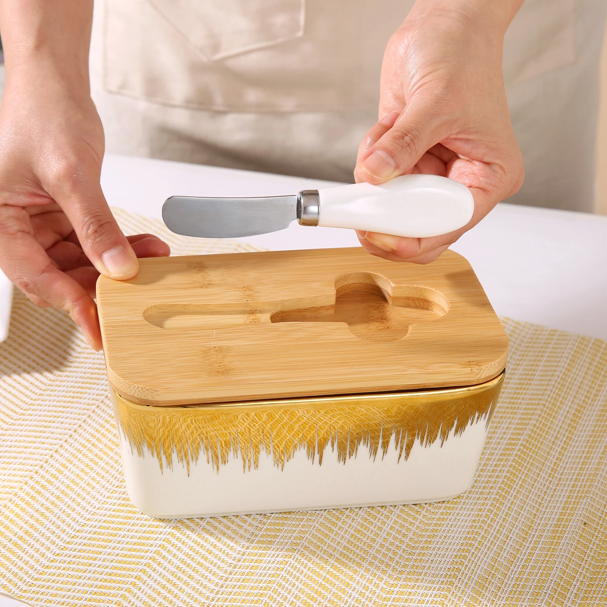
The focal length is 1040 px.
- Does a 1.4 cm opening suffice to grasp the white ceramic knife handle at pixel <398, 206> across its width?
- no
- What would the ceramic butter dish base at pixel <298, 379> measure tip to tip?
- 16.1 cm
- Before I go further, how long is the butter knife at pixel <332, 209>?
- 13.0 cm
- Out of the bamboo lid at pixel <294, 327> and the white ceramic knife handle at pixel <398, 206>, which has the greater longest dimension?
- the bamboo lid
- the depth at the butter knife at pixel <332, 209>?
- 43.3 cm
